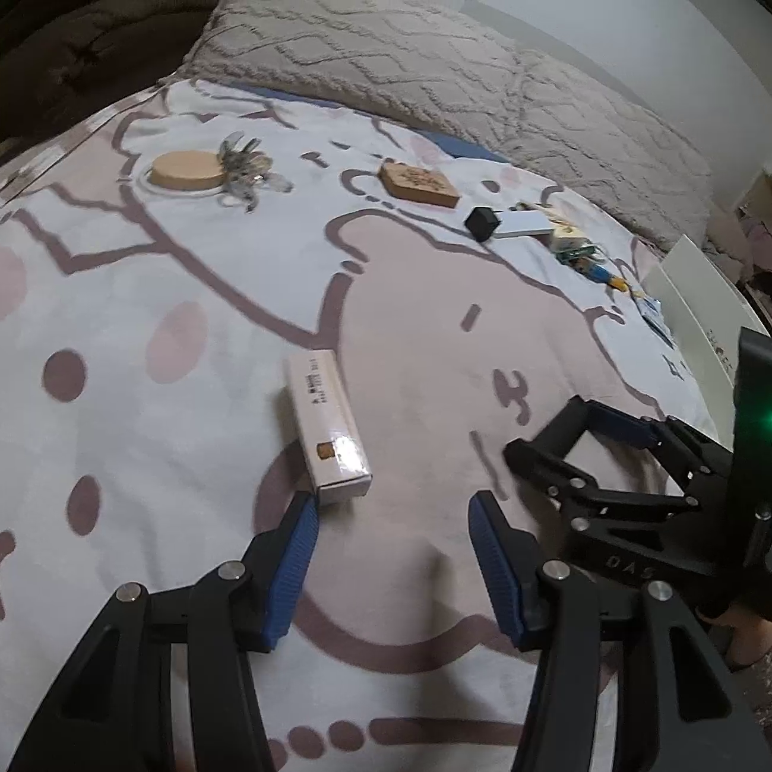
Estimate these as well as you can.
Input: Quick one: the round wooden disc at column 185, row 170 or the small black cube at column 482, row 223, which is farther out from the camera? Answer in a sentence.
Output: When the small black cube at column 482, row 223 and the round wooden disc at column 185, row 170 are compared by camera distance, the farther is the small black cube.
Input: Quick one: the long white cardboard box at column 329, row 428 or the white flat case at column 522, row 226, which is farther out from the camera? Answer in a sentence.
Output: When the white flat case at column 522, row 226 and the long white cardboard box at column 329, row 428 are compared by camera distance, the farther is the white flat case.
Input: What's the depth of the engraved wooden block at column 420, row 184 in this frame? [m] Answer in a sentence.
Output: From the viewpoint of this photo, the engraved wooden block at column 420, row 184 is 0.31 m away.
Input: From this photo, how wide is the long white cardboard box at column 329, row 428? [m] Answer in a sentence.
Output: The span of the long white cardboard box at column 329, row 428 from edge to edge is 0.02 m.
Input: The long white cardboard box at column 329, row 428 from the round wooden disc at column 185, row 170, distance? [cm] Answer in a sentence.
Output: The segment joining the long white cardboard box at column 329, row 428 and the round wooden disc at column 185, row 170 has a length of 24 cm.
